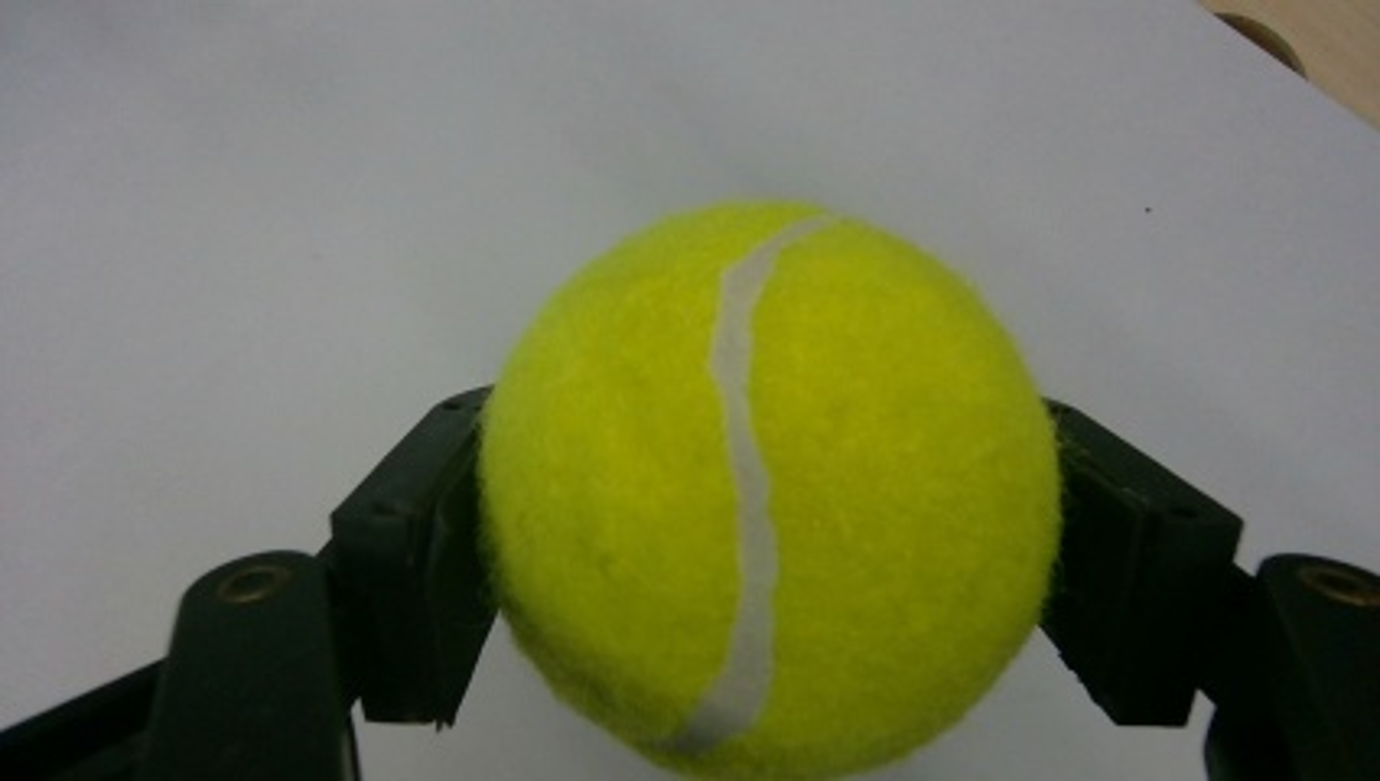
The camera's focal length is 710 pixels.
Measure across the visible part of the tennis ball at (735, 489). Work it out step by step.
True size ~ 5.7 cm
Edges: (483, 489), (1056, 489)
Apparent size = 1056 - 483 = 573 px
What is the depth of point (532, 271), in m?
0.19
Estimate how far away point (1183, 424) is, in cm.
18.7
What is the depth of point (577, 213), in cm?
19.4
